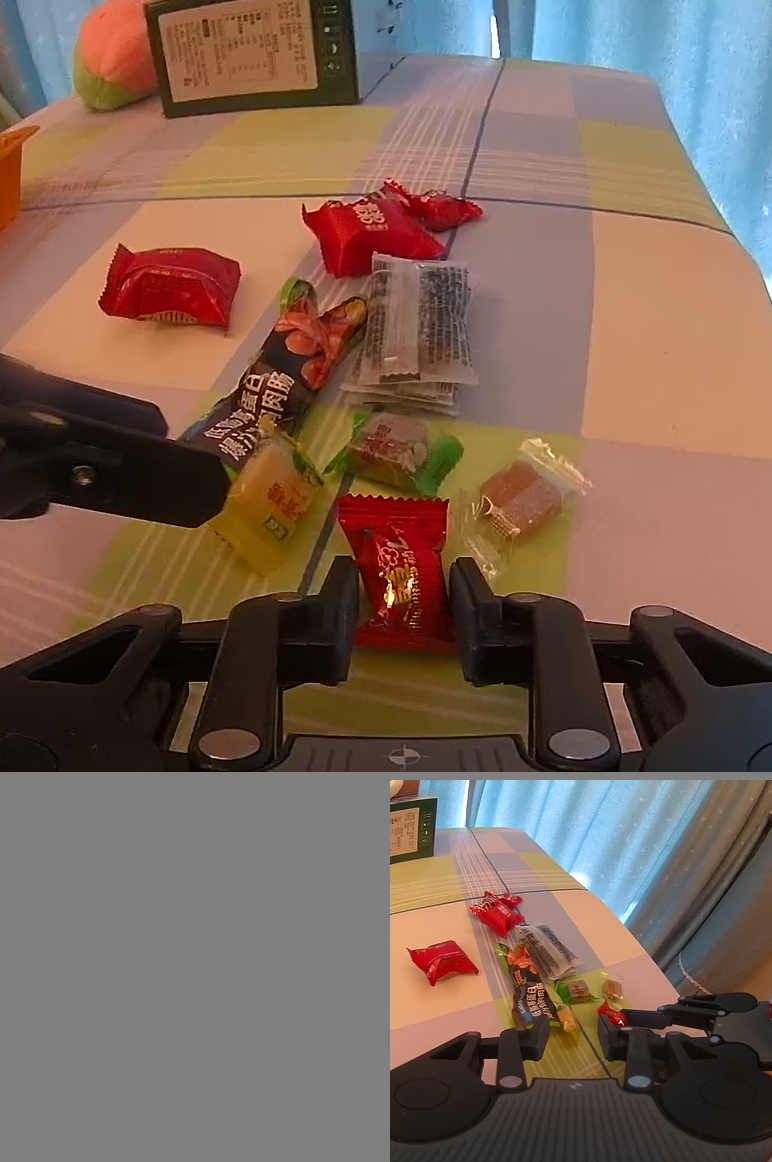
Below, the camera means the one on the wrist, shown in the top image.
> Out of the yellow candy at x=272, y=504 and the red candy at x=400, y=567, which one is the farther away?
the yellow candy
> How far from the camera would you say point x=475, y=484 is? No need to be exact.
20 cm
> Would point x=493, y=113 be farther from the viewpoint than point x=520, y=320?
yes
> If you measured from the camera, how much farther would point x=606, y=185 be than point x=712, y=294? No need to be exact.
9 cm
